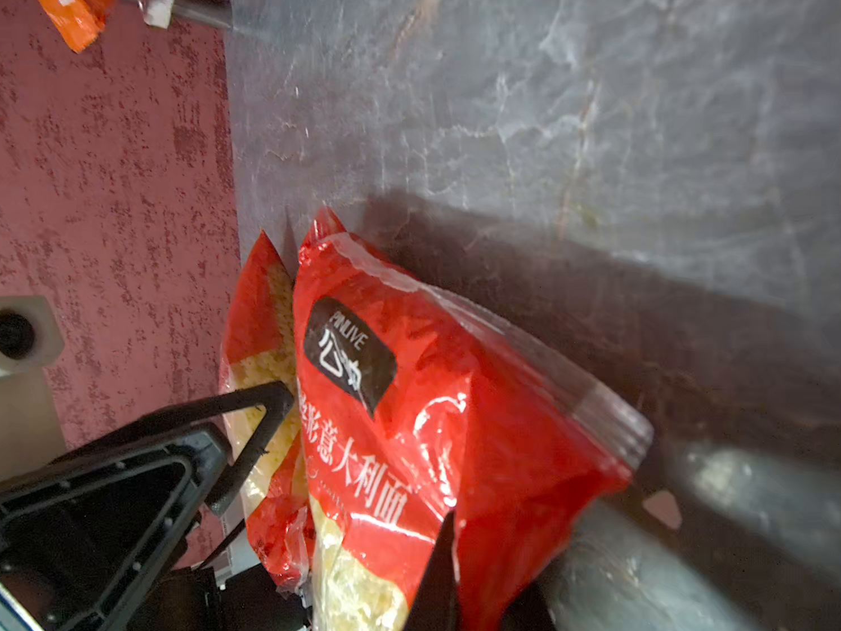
Which way is the red spaghetti pack seen at [451, 416] from the hand, and how far along each of the hand's axes, in cm? Format: JSON Count right and up and forward as positive. -> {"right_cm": -0.4, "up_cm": 3.0, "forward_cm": 0.5}
